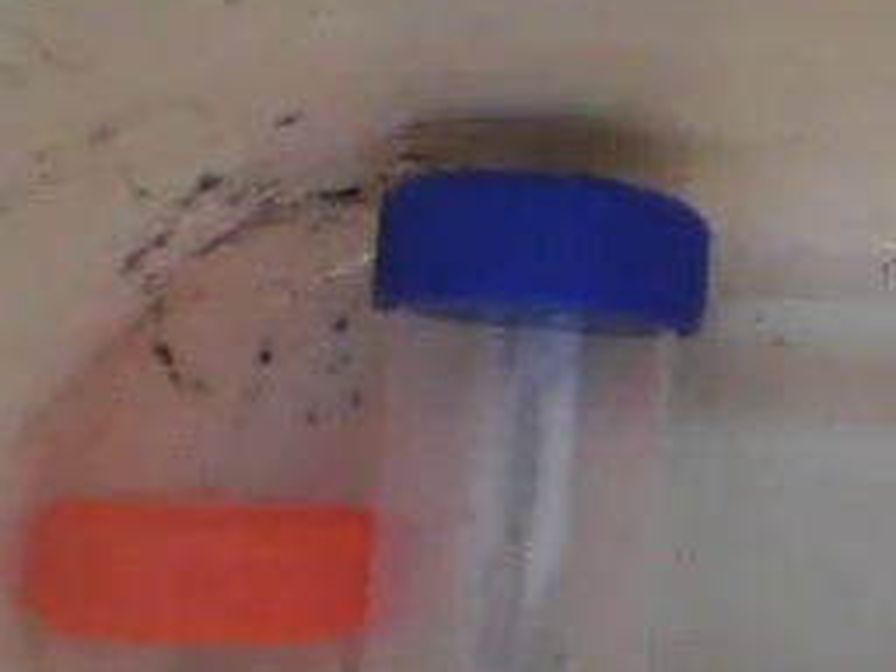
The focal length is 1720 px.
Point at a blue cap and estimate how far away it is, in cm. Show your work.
Location: (596, 253)
Opposite edges: (380, 238), (709, 260)
Size in the image = √((709 - 380)² + (260 - 238)²) = 330 px
True size ≈ 3.3 cm
Distance = focal length · true size / size in the image = 1720 · 3.3 / 330 = 17.2 cm
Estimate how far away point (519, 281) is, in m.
0.164
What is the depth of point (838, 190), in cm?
18.5
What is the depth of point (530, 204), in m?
0.164
